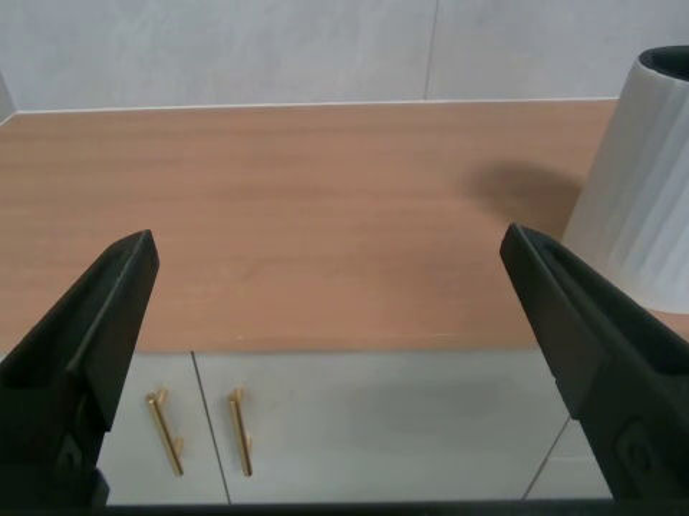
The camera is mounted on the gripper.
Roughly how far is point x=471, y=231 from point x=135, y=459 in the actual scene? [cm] 50.8 cm
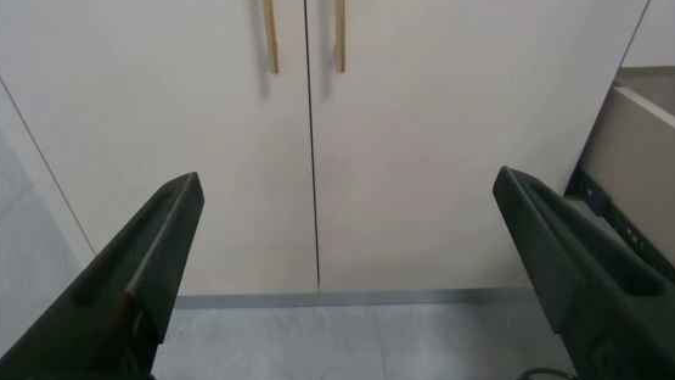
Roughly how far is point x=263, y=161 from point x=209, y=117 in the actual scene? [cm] 10.3 cm
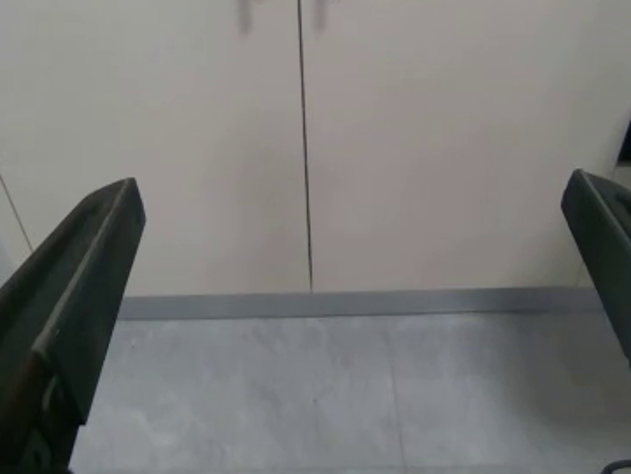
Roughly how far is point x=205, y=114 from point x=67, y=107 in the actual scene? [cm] 17.4 cm
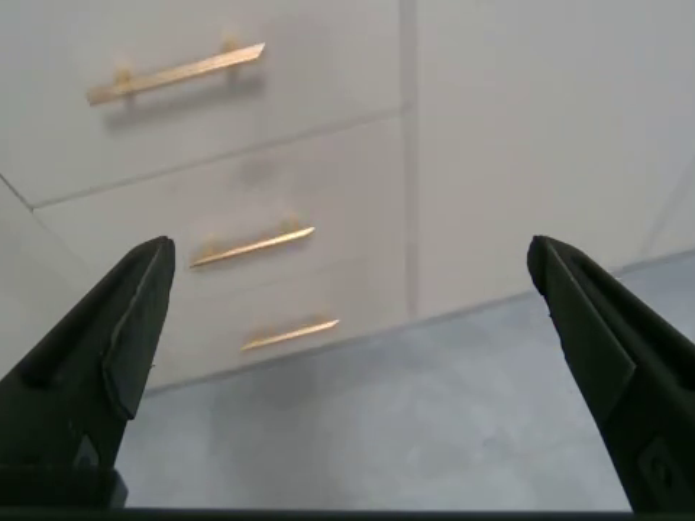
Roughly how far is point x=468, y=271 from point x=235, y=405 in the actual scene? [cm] 51.3 cm
